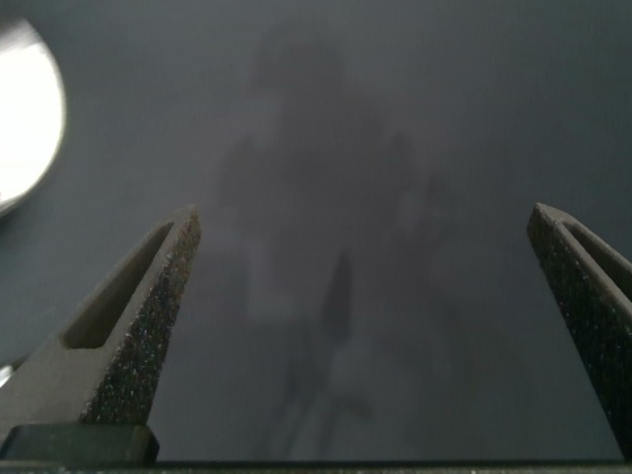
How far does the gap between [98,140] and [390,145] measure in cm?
18.7

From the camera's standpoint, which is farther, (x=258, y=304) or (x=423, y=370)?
(x=423, y=370)

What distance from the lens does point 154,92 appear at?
0.261m

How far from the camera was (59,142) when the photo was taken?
247 mm

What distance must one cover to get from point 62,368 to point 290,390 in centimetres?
22.4

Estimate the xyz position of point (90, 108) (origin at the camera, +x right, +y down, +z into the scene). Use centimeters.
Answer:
(-13.2, -7.5, 25.2)

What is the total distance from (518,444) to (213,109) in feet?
1.084

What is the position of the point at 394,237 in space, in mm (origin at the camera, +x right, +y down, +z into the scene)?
(55, 0, 300)

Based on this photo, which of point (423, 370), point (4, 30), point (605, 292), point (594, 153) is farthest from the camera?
point (594, 153)

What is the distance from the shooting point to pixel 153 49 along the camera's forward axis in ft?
0.857

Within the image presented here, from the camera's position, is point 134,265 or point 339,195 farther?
point 339,195

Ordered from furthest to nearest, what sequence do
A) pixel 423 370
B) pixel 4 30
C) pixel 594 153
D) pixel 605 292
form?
pixel 594 153 → pixel 423 370 → pixel 4 30 → pixel 605 292

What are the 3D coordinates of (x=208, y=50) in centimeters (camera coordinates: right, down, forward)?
(-6.7, -11.7, 26.9)

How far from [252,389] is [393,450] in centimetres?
11.2

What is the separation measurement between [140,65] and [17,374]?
23.3cm

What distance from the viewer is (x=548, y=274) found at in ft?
0.378

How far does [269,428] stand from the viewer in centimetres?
27.8

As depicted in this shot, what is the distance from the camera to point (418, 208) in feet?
0.998

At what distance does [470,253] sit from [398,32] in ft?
0.551

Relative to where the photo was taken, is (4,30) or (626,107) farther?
(626,107)

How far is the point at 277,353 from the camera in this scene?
0.917 feet

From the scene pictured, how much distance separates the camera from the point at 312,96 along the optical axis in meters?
0.286

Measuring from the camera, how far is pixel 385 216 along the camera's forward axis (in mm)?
298
